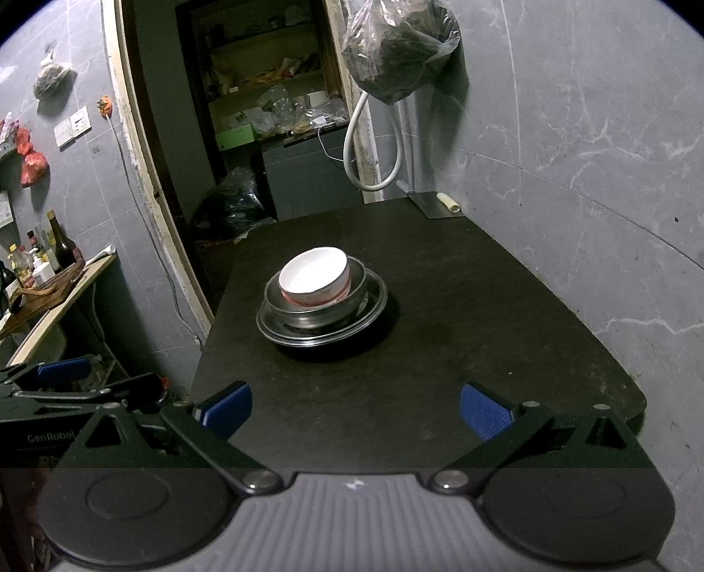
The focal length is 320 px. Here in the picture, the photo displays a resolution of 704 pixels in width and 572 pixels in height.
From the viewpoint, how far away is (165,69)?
1283mm

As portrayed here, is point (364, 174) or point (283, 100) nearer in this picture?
point (364, 174)

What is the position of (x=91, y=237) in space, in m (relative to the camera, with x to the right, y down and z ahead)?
(-0.936, -0.213, 0.876)

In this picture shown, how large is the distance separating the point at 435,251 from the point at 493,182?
15.9 cm

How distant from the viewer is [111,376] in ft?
3.42

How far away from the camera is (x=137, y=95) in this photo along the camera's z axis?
74.7 cm

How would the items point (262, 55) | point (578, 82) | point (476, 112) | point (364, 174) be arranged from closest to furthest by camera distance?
point (578, 82) → point (476, 112) → point (364, 174) → point (262, 55)

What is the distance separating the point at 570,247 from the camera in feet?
1.10

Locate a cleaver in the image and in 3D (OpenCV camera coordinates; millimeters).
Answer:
(434, 203), at (190, -215, 711)

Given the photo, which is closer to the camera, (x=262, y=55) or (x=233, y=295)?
(x=233, y=295)

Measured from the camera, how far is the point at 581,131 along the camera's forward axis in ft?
0.82

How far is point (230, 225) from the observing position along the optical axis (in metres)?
1.77

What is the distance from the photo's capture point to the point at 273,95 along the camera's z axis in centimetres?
178.2

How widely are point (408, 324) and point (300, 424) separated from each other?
0.579 feet

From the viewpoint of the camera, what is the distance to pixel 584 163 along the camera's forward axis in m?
0.27

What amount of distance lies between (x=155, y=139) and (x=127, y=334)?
77.0 cm

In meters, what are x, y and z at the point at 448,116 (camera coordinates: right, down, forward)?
(0.200, -0.371, 0.576)

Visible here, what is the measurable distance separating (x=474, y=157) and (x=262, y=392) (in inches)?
20.49
